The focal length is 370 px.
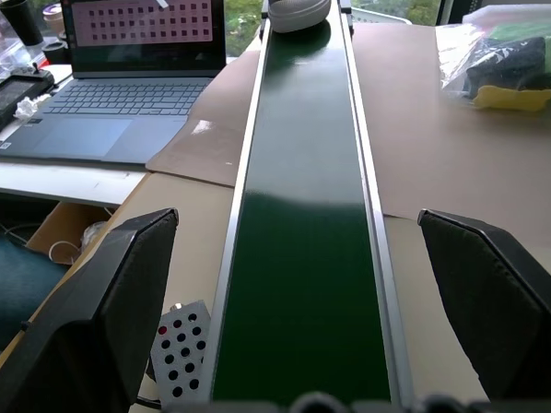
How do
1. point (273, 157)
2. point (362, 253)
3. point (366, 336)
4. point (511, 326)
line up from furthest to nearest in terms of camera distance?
point (273, 157)
point (362, 253)
point (366, 336)
point (511, 326)

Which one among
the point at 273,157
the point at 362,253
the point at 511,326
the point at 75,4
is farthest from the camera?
the point at 75,4

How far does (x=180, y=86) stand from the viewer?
2.043 ft

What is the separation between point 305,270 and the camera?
7.39 inches

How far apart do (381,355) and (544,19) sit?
0.46 m

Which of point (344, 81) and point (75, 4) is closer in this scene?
point (344, 81)

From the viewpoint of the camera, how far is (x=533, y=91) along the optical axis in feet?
1.20

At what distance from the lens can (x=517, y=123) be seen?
1.209ft

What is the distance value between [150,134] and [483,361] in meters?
0.53

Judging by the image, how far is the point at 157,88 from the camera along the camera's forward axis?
627 millimetres

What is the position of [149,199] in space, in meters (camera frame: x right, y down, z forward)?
(-0.115, -0.006, 0.328)

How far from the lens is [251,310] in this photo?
0.17 meters

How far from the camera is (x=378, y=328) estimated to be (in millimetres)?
161

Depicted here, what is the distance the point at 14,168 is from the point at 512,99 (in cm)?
64.6

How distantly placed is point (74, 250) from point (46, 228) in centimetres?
8.5

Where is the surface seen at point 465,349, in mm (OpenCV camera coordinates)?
(43, 33, 82)

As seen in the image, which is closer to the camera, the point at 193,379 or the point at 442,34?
the point at 193,379

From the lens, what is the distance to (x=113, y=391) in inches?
2.60

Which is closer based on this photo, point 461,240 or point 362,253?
point 461,240

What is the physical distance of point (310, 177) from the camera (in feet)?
0.79

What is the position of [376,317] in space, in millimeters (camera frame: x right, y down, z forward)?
(46, 51, 165)

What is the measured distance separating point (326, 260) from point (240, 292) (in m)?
0.05

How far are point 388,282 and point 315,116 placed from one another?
0.16 meters
